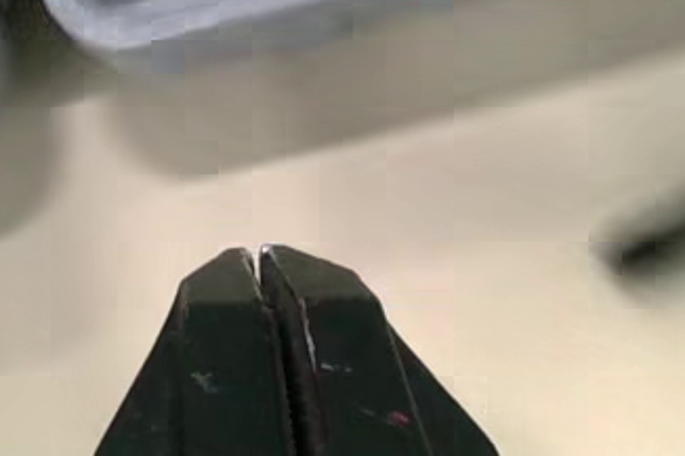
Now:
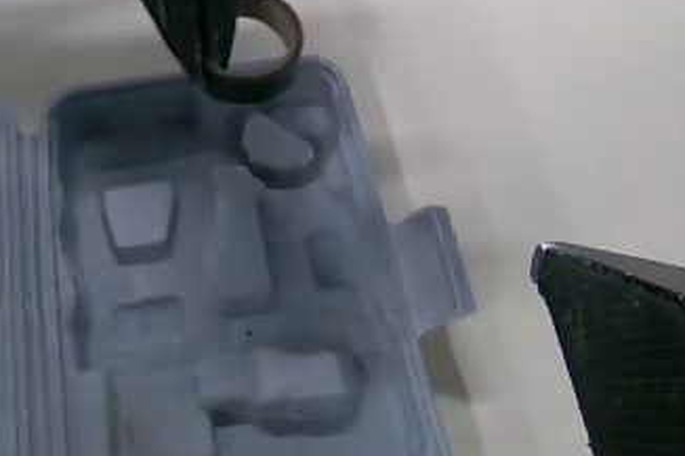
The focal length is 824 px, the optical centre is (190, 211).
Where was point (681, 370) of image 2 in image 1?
on the gripper
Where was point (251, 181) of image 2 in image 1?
out of view
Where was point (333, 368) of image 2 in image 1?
out of view
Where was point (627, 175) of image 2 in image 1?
out of view
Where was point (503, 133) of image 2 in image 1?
out of view
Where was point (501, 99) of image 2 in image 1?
out of view
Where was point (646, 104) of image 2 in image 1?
out of view
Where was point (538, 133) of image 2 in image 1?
out of view
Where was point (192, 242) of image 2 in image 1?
out of view
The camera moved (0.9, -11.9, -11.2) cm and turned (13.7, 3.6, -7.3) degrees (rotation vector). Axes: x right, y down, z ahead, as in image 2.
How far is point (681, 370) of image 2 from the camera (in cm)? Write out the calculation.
Match in image 1: it moves with the camera, so can't triangulate
Depth by eye ≈ 7.2 cm
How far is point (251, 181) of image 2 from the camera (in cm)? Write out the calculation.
Match in image 1: out of view, so can't triangulate
Depth by eye ≈ 30.6 cm
